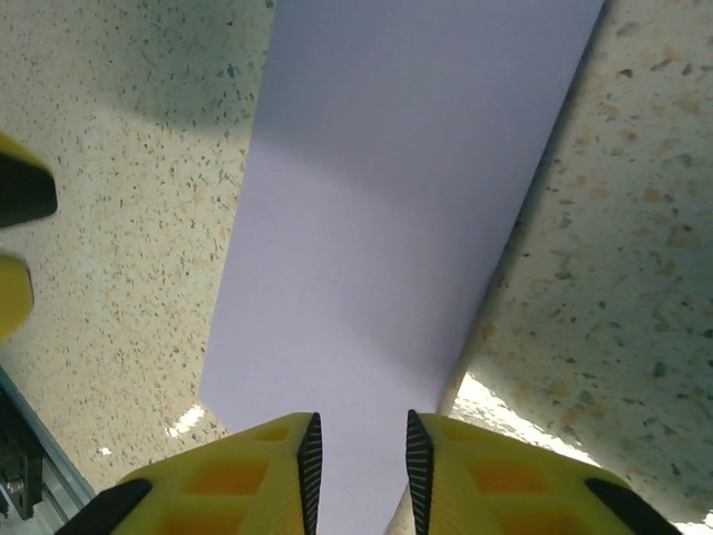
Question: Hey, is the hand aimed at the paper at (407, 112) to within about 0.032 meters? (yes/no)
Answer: no

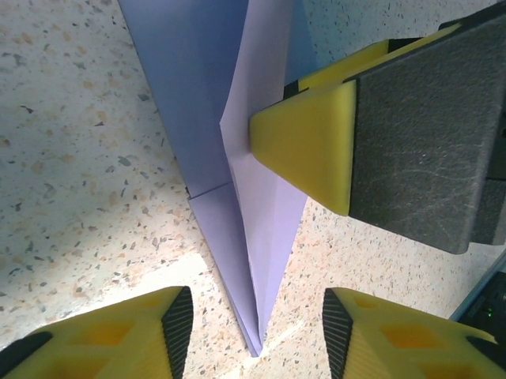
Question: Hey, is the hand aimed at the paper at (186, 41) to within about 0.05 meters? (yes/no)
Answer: no

